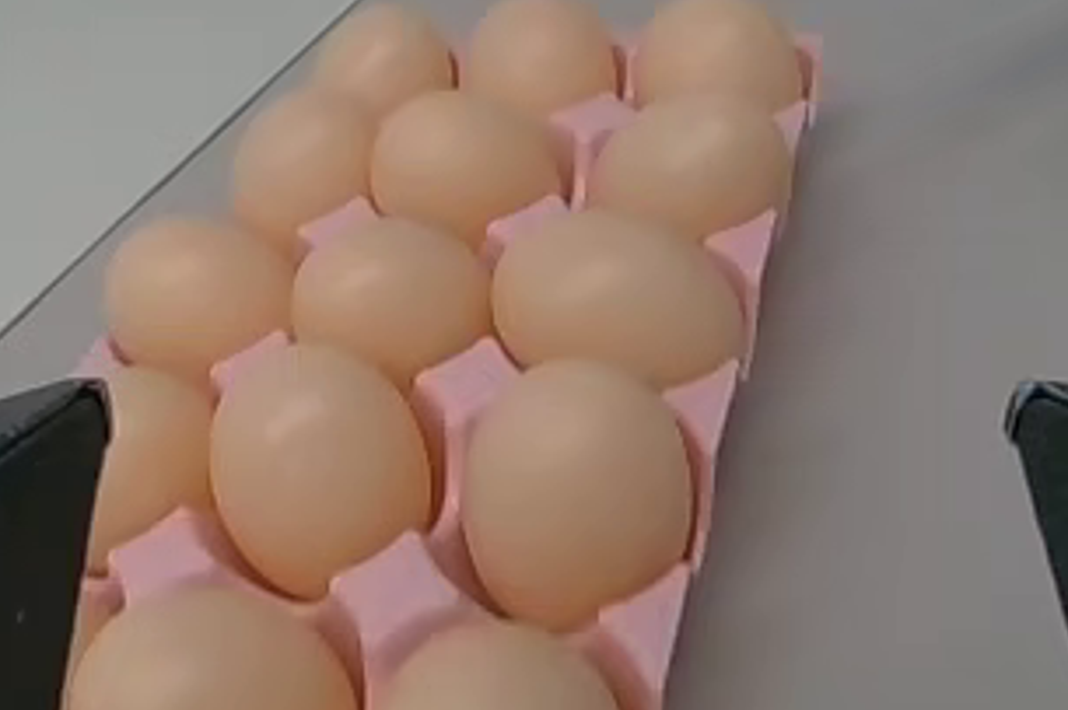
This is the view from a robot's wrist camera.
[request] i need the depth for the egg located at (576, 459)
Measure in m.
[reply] about 0.211 m
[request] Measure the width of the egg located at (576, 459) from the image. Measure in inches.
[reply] about 1.4 in
